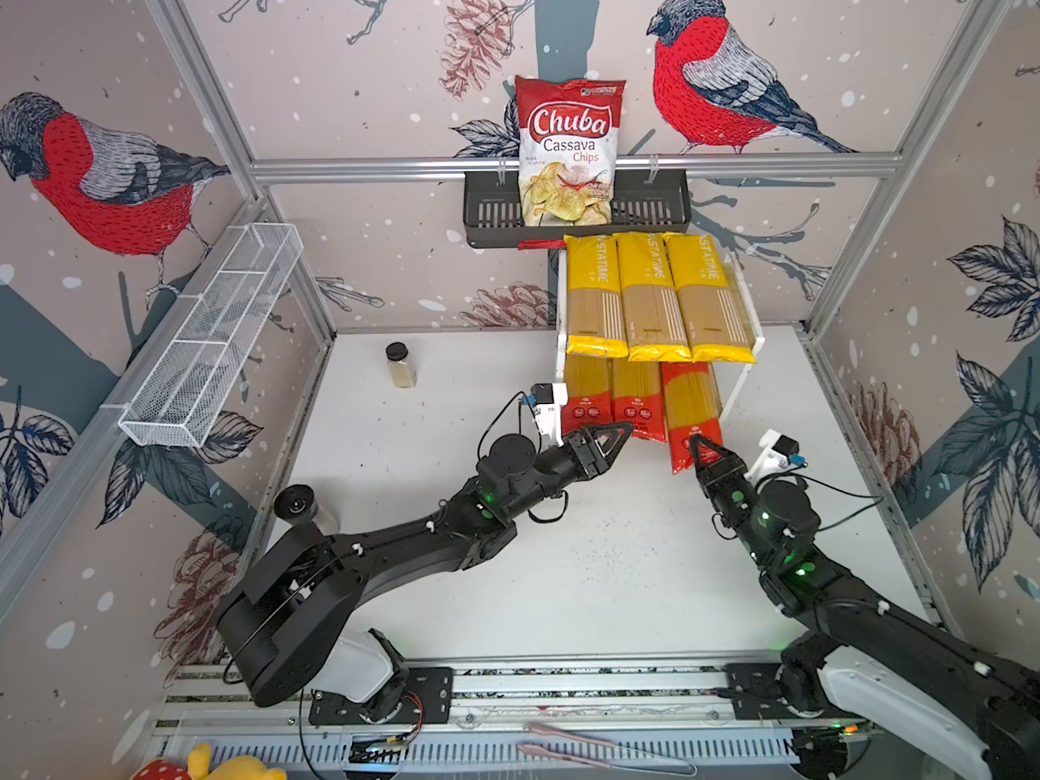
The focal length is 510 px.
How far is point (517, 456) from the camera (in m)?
0.609
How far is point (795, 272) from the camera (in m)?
1.169
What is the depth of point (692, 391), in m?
0.865
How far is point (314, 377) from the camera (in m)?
1.216
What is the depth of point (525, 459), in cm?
60.7
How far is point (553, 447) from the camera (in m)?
0.705
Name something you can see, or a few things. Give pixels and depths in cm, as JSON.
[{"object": "Chuba cassava chips bag", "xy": [559, 190], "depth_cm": 89.0}, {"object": "small spice jar black lid", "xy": [403, 372], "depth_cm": 108.9}]
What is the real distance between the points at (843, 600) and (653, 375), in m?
0.447
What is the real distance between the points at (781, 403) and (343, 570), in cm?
94.3
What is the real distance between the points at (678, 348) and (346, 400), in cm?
73.4
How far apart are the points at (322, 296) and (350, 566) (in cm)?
88.8
